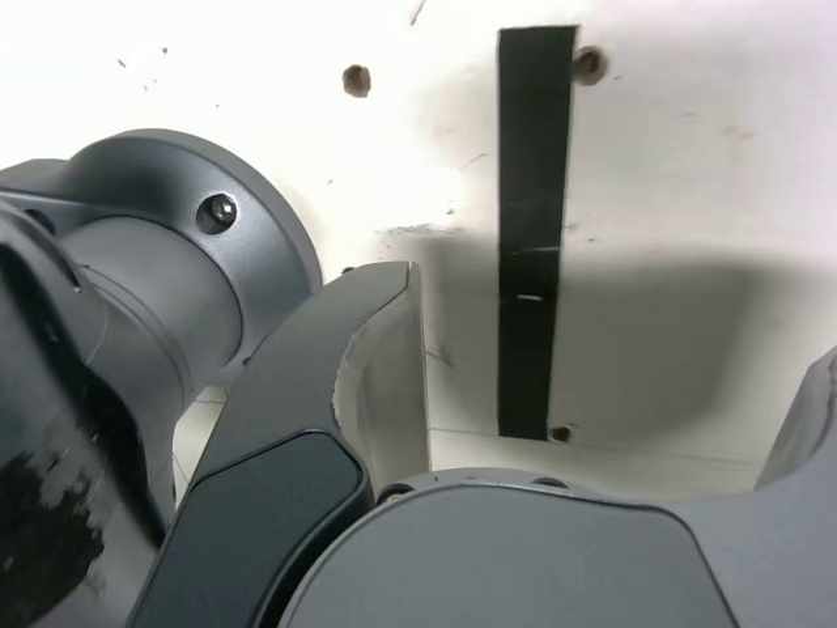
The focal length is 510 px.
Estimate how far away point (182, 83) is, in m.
0.158
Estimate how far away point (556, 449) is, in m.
0.211
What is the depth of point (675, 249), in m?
0.154
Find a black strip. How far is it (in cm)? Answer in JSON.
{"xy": [532, 55], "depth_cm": 13.4}
